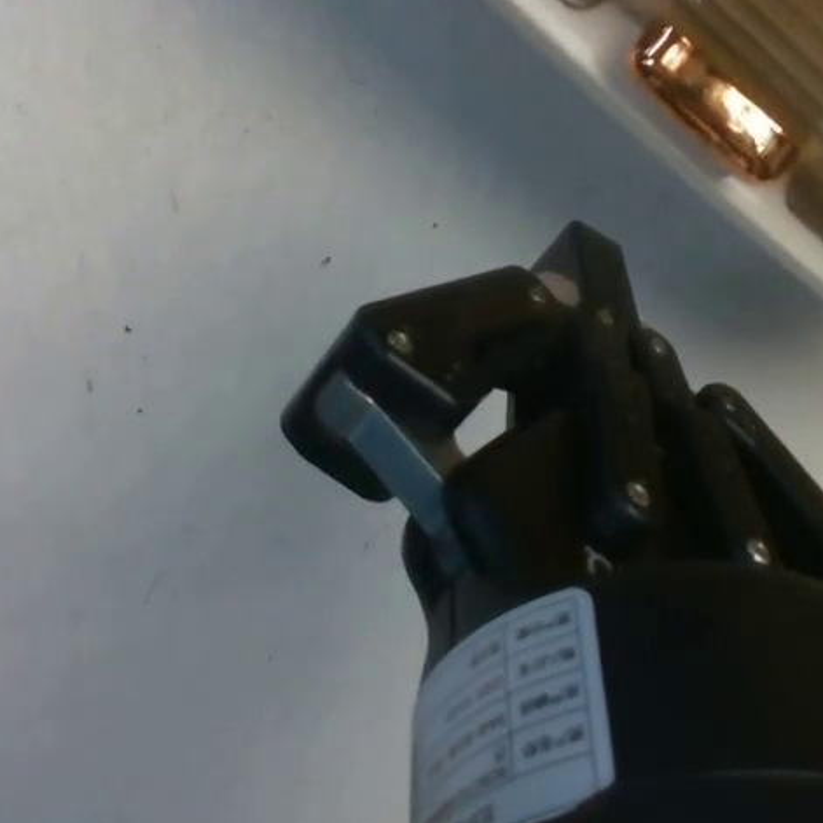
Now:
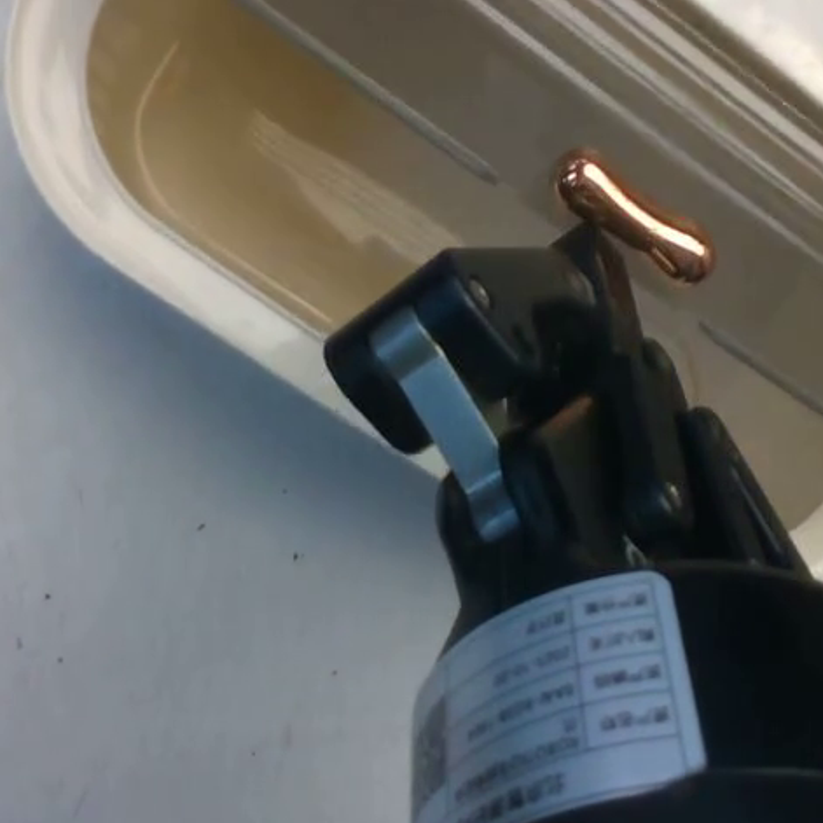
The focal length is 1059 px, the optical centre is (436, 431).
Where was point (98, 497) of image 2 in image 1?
[197, 206]
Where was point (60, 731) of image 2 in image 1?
[135, 498]
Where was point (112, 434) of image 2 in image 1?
[220, 121]
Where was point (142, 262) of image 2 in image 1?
out of view
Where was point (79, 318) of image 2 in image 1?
out of view
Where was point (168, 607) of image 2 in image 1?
[277, 360]
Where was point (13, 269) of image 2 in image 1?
out of view
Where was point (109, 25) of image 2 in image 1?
out of view
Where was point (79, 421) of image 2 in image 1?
[177, 99]
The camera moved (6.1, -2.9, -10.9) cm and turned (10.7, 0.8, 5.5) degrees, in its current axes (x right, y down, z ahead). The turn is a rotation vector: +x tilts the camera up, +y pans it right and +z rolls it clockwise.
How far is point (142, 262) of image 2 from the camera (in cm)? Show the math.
Same point in image 1: out of view, so can't triangulate
Depth: about 34.1 cm
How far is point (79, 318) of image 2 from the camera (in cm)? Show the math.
Same point in image 1: out of view, so can't triangulate
Depth: about 46.9 cm
